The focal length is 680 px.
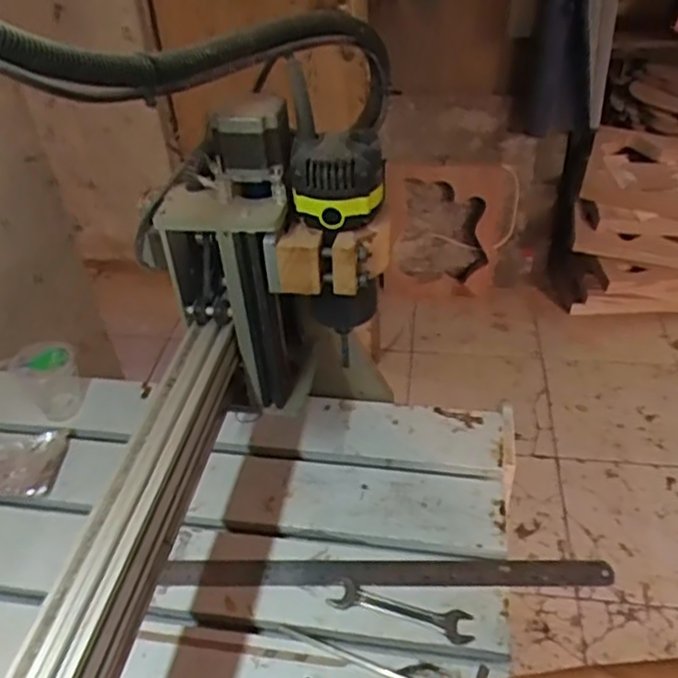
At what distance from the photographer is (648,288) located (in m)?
1.962

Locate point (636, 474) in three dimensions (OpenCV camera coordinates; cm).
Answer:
(74.1, 33.8, 168.6)

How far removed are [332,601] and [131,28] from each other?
1846mm

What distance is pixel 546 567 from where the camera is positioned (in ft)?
2.110

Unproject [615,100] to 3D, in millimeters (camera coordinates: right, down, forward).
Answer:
(865, -747, 2116)

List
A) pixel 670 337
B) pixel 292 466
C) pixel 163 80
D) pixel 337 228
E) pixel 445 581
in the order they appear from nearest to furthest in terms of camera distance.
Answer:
pixel 163 80 → pixel 337 228 → pixel 445 581 → pixel 292 466 → pixel 670 337

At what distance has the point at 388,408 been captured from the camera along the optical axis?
814 millimetres

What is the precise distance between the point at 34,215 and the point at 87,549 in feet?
3.393

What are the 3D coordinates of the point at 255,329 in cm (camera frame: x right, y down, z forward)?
(-7.6, -0.9, 61.4)

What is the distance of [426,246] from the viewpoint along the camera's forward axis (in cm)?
220.7

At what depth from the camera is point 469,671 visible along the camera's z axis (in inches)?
22.82

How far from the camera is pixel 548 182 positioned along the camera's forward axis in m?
2.009

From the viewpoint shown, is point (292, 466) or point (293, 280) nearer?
point (293, 280)

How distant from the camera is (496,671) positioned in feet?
1.909

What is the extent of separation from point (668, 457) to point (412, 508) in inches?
50.07

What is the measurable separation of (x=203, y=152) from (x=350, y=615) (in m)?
0.435

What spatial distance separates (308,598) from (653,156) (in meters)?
1.914

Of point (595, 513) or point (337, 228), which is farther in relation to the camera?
point (595, 513)

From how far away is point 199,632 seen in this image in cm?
61.6

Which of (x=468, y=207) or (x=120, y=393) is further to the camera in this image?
(x=468, y=207)

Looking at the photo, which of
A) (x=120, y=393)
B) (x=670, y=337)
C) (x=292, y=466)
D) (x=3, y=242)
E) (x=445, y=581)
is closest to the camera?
(x=445, y=581)

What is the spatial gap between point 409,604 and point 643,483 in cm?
125.0

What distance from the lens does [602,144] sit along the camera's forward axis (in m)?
1.990
